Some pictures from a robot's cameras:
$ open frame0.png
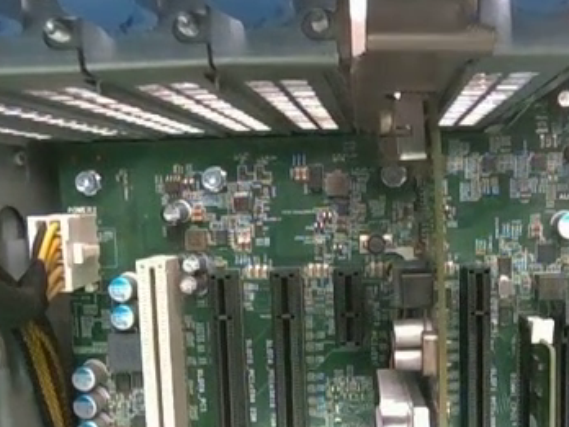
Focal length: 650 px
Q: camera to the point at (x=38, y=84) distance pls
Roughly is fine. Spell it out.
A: Twelve centimetres.
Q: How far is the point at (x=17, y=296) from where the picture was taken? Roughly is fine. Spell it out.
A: Seventeen centimetres.
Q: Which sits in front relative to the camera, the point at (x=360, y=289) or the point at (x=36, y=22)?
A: The point at (x=36, y=22).
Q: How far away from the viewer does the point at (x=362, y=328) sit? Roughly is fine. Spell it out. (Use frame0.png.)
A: Twenty-one centimetres.
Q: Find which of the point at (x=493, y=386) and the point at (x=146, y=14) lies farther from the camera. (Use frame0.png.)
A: The point at (x=493, y=386).
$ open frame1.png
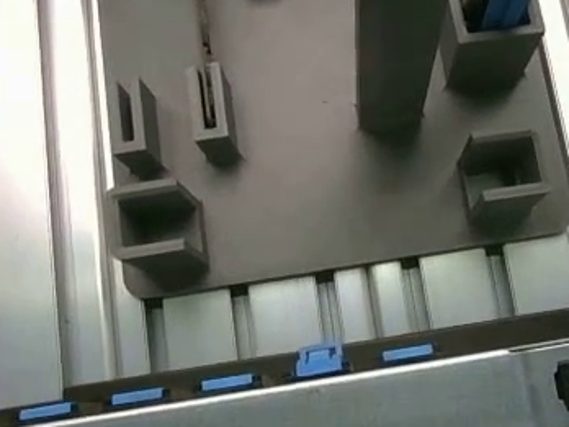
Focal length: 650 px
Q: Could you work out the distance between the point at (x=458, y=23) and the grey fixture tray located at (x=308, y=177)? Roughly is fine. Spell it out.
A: Ten centimetres.
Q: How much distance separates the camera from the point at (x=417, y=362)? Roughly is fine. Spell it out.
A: Twelve centimetres.
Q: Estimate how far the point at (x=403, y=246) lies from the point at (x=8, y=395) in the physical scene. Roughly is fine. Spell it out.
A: Nineteen centimetres.
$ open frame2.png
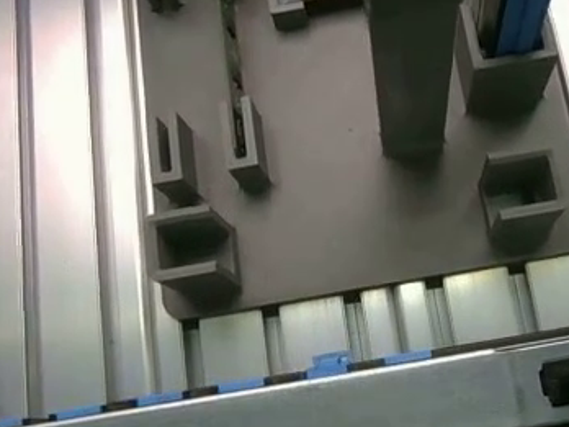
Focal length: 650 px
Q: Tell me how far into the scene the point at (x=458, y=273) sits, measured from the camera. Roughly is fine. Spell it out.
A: Thirty centimetres.
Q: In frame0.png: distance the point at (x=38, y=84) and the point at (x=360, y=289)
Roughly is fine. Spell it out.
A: Twelve centimetres.
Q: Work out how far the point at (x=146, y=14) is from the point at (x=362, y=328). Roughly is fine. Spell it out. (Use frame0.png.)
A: Fourteen centimetres.
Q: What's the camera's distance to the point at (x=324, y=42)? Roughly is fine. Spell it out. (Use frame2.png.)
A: Thirty-five centimetres.
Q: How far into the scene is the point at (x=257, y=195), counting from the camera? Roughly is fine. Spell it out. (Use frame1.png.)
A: Thirty-one centimetres.
